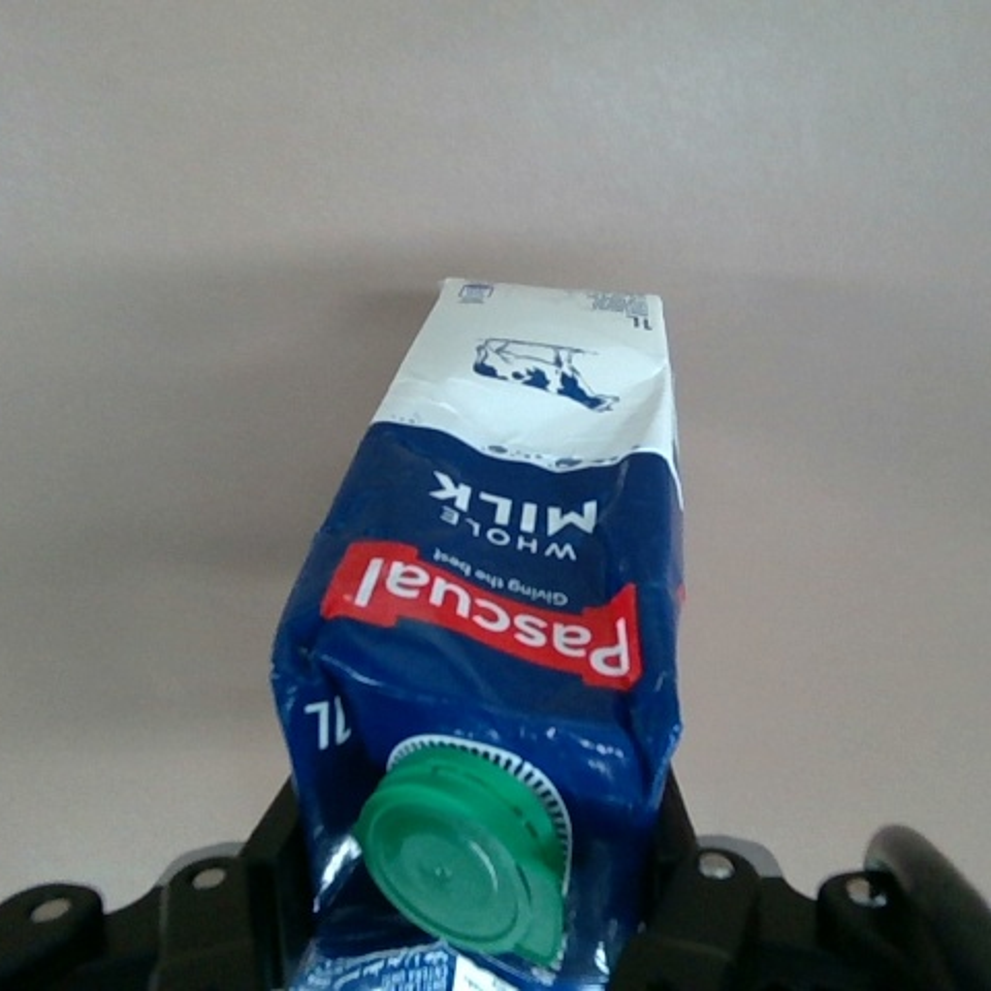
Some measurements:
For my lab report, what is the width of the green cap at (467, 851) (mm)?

31

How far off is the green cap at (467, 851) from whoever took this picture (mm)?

105

